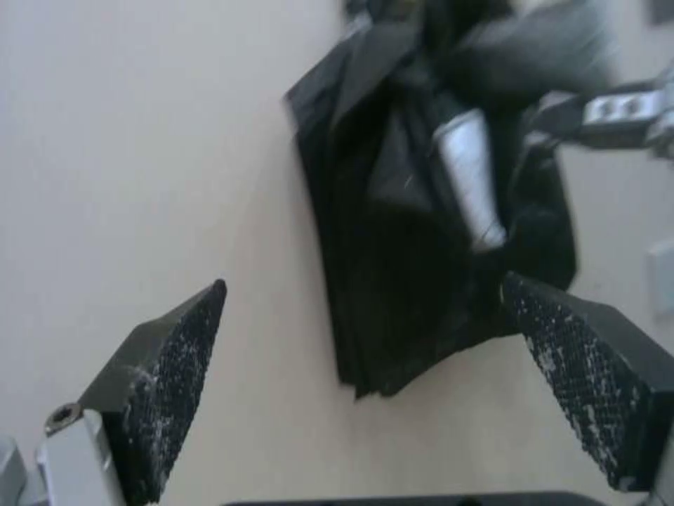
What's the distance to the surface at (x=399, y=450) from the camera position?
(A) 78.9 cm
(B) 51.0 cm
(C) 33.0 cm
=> (B) 51.0 cm
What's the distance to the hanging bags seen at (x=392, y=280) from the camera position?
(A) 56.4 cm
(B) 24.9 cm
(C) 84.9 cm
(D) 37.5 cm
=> (D) 37.5 cm
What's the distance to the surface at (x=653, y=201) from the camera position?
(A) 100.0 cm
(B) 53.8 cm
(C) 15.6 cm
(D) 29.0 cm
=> (B) 53.8 cm
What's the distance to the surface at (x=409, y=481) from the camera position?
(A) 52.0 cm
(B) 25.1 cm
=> (A) 52.0 cm
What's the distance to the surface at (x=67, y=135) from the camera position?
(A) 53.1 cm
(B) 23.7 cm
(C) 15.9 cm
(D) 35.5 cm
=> (D) 35.5 cm
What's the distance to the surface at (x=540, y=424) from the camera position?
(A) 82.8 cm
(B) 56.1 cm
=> (B) 56.1 cm
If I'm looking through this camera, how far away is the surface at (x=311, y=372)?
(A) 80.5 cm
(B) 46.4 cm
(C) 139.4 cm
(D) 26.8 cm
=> (B) 46.4 cm
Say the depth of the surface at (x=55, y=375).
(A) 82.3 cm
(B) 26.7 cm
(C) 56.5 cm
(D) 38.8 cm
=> (D) 38.8 cm
